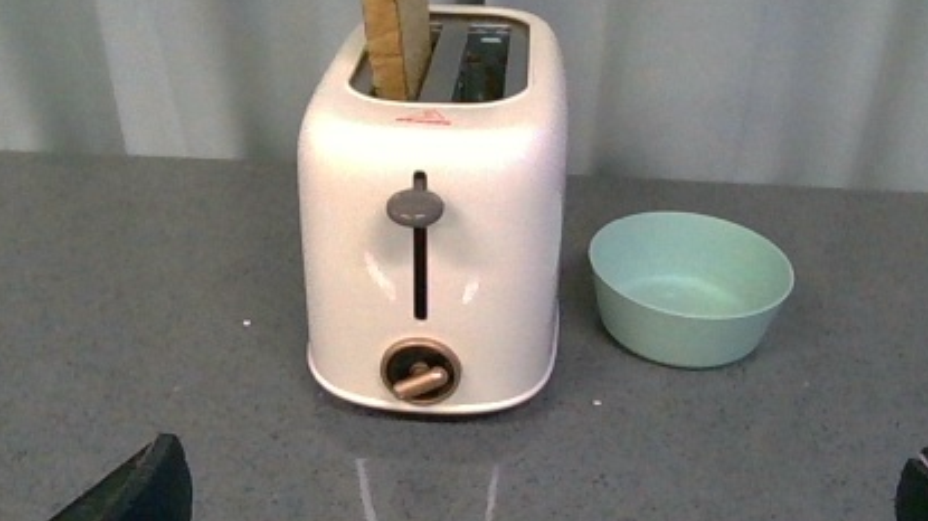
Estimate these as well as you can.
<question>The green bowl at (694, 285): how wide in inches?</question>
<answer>4.5 inches</answer>
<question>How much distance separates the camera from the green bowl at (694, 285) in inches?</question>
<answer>23.0 inches</answer>
